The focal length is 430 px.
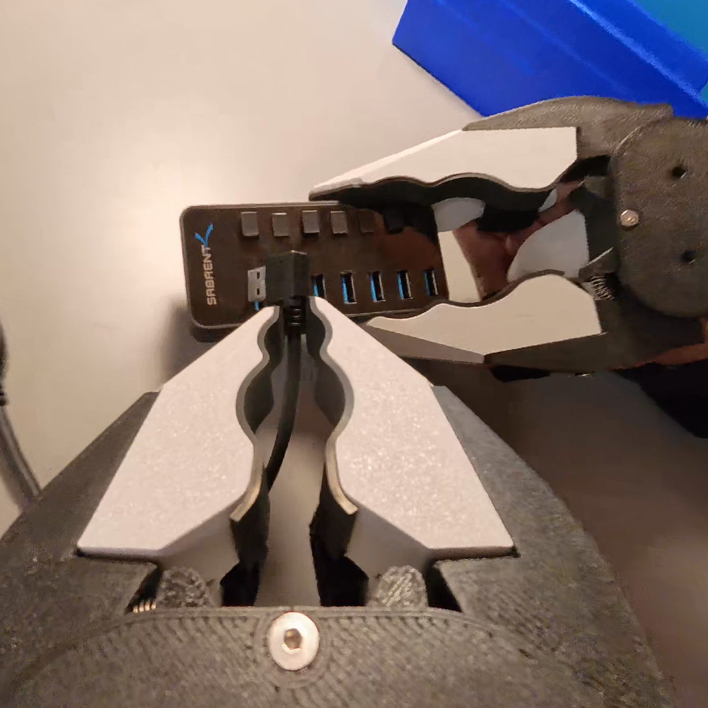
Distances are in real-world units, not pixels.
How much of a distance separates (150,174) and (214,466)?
196mm

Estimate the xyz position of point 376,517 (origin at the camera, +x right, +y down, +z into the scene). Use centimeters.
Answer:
(0.3, 2.6, 7.0)

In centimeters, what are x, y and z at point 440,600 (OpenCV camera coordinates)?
(1.1, 3.5, 6.4)

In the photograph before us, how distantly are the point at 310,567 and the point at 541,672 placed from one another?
0.392 feet

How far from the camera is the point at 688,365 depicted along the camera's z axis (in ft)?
0.960

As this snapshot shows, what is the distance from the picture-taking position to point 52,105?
0.201 metres

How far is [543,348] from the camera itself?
6.54 inches

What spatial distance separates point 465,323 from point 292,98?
0.241 metres

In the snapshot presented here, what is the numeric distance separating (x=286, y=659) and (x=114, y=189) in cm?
21.6

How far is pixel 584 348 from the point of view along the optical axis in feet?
0.546

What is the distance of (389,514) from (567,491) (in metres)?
0.205

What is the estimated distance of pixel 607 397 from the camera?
30.5cm

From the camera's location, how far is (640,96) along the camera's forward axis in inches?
15.02

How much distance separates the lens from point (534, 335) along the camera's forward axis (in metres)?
0.166

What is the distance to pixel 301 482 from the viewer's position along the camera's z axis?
0.561ft

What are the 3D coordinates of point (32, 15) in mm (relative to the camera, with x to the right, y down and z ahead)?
(-190, -199, 225)

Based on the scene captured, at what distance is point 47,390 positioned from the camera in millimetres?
139
